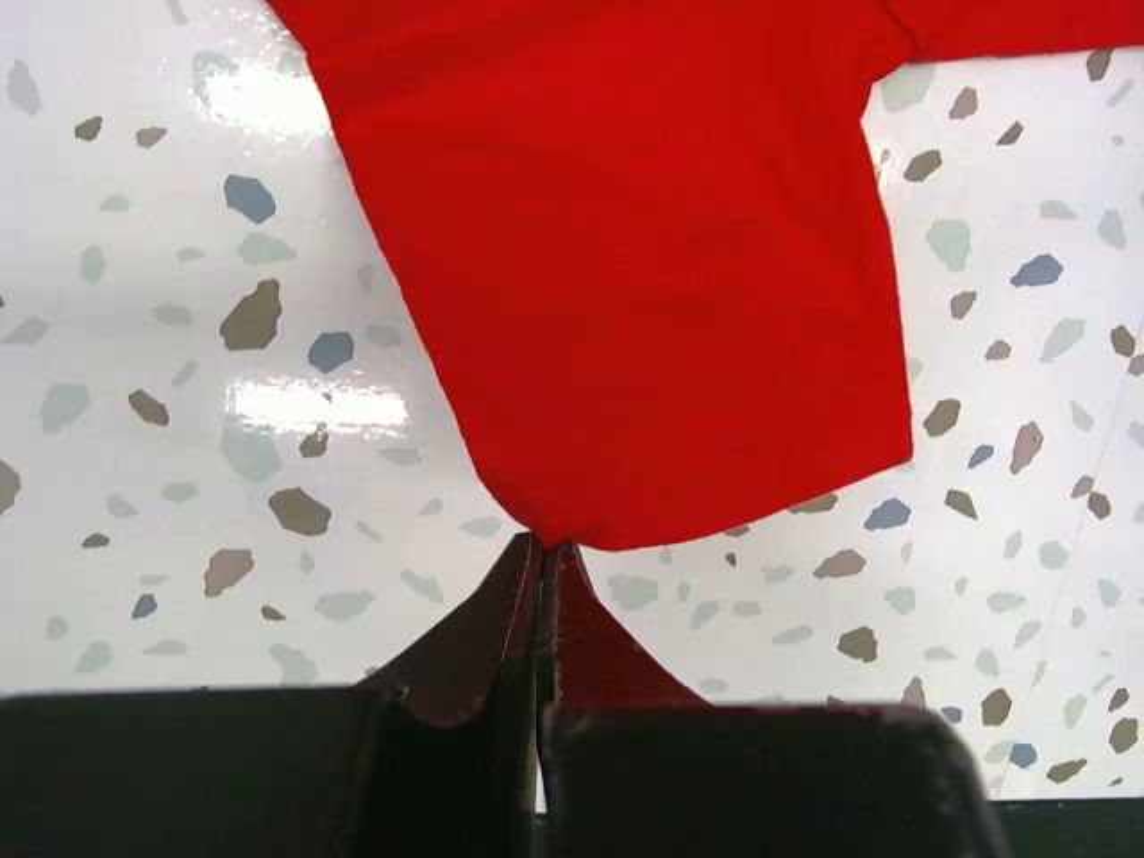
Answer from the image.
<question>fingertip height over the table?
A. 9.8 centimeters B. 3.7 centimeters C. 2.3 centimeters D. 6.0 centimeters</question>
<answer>A</answer>
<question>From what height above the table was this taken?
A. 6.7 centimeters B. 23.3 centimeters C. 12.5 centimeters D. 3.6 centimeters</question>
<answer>B</answer>
